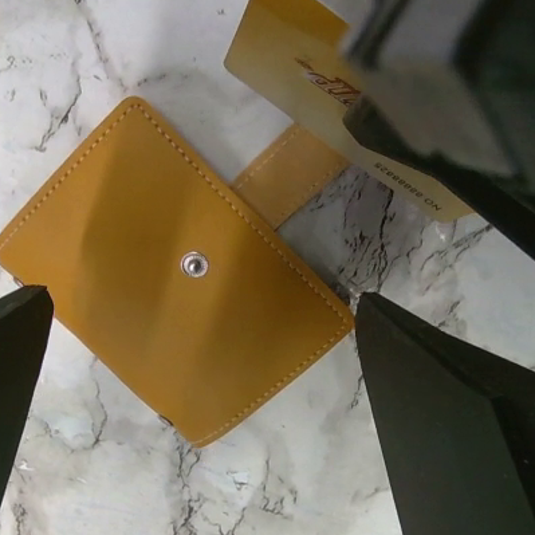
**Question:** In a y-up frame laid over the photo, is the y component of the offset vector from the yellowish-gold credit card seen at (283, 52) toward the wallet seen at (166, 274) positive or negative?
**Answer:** negative

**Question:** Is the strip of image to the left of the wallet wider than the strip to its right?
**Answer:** no

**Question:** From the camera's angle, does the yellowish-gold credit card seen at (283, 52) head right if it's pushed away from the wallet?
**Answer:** yes

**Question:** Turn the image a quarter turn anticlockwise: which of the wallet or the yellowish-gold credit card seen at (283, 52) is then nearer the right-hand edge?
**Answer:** the wallet

